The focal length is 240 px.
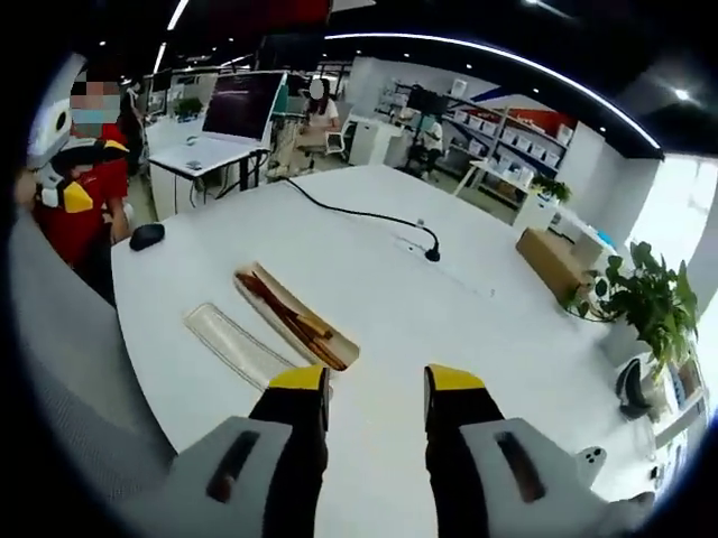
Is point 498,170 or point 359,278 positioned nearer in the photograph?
point 359,278

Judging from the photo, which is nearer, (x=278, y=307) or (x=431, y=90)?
(x=278, y=307)

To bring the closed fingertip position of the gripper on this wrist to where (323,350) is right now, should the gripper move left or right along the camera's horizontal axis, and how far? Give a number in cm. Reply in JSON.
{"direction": "left", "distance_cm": 7.3}

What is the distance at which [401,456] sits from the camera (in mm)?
206

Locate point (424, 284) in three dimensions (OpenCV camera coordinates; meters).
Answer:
(0.108, 0.044, 0.469)

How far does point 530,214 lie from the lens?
2324mm

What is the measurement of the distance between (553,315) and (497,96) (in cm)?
606.0

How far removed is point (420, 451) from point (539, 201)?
2909 millimetres

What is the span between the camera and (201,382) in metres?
0.212

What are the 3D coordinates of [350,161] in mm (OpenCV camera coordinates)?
(-335, -1652, 3644)

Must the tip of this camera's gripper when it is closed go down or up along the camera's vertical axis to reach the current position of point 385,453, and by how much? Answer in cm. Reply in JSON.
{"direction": "down", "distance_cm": 16.4}

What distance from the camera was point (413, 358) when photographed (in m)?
0.326

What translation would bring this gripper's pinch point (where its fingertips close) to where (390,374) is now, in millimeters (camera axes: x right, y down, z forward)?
(16, 98, 169)

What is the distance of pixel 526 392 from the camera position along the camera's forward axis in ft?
0.969

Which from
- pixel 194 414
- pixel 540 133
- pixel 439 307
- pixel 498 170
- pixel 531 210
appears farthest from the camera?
pixel 540 133

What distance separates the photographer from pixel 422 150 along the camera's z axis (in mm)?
4086

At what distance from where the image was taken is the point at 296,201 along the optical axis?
629 mm

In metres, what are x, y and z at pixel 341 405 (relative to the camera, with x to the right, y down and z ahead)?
(-0.036, 0.173, 0.249)

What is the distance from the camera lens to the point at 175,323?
25.9 centimetres

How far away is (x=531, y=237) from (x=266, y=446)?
86.4 centimetres

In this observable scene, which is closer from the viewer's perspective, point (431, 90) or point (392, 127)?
point (392, 127)

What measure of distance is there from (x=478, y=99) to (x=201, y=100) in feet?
19.005

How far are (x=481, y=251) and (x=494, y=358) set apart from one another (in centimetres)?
37.3

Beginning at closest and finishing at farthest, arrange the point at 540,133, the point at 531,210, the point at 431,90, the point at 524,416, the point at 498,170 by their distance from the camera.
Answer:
the point at 524,416 → the point at 531,210 → the point at 498,170 → the point at 540,133 → the point at 431,90

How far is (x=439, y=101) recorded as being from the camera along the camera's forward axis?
10.852 feet

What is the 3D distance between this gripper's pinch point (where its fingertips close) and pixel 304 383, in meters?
0.056

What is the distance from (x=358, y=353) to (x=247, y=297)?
7.79 inches
